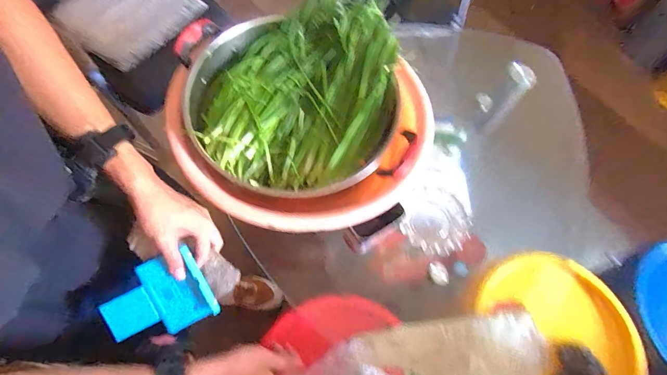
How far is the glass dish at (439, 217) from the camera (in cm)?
66.3
